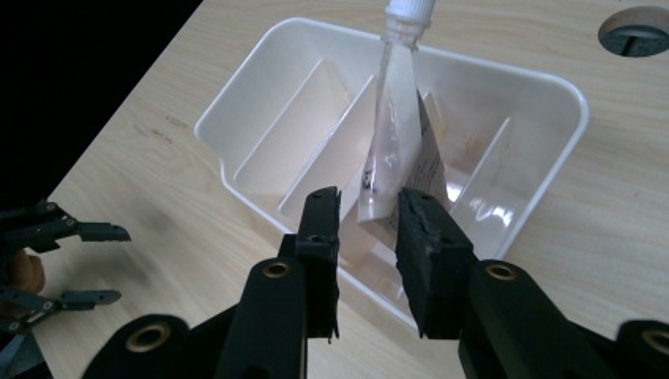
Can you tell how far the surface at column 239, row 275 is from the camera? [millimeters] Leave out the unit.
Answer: 308
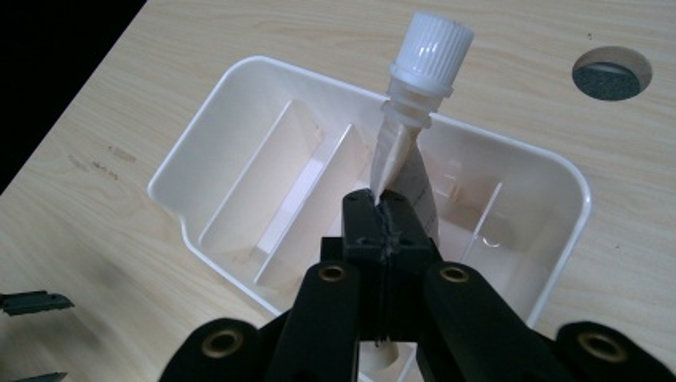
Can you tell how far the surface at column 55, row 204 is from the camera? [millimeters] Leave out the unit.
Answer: 392
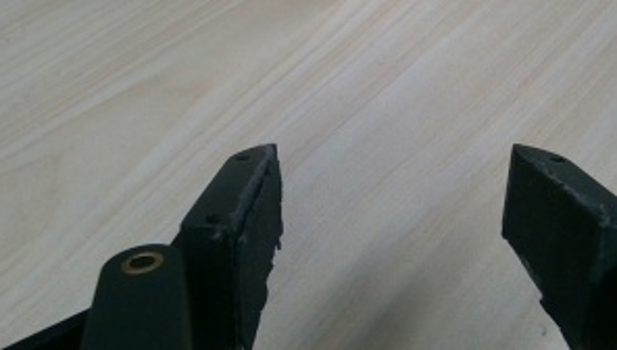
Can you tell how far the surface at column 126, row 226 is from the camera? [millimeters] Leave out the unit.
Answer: 154
